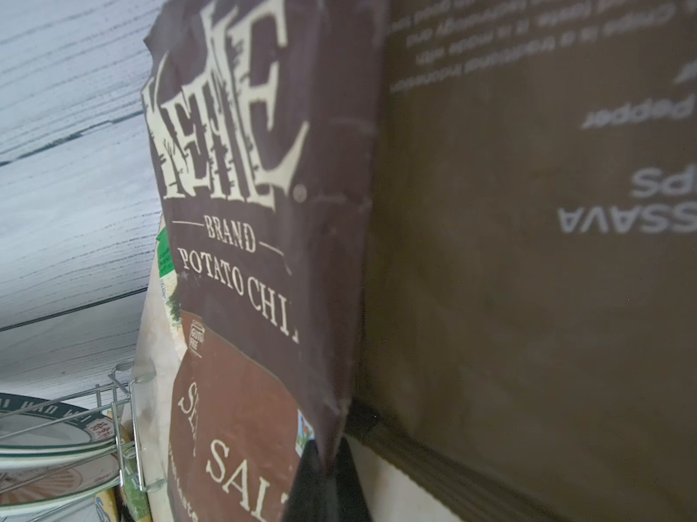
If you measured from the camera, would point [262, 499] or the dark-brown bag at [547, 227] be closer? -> Closer: the dark-brown bag at [547, 227]
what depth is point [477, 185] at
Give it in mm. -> Its depth is about 79 mm.
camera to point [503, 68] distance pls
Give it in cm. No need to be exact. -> Depth: 7 cm.
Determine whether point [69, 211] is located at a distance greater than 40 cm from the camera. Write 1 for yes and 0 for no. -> 0
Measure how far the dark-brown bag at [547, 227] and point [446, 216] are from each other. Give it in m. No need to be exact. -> Close to 0.02 m.
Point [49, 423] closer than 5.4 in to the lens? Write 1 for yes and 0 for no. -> 0
